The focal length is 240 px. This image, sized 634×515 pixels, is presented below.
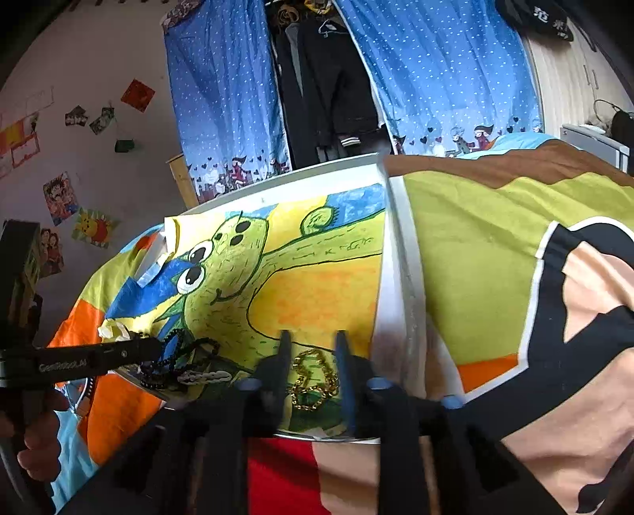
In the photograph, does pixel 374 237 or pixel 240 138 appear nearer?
pixel 374 237

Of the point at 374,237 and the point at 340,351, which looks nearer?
the point at 340,351

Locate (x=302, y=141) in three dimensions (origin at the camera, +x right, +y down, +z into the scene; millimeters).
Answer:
(-44, -558, 901)

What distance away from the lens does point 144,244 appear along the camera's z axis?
0.551m

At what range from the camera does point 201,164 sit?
3.522ft

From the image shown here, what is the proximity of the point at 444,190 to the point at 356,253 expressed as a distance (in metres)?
0.124

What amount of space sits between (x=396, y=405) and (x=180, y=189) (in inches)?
71.48

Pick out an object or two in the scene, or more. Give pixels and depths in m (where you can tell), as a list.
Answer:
- white braided bracelet (206, 376)
- white-rimmed tray (400, 258): 0.157 m
- gold chain (313, 380)

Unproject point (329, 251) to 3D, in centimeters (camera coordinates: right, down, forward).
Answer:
(1.5, -2.2, 21.7)

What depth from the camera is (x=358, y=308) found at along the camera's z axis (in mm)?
174

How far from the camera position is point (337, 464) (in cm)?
12.5

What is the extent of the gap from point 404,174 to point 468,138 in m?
0.701

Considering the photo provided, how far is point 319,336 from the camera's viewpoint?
173 mm

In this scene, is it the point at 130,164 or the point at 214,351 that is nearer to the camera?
the point at 214,351

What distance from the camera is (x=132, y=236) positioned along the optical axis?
1705mm

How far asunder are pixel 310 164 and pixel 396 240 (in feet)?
3.003

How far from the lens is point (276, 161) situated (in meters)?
0.952

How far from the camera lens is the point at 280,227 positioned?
26.3cm
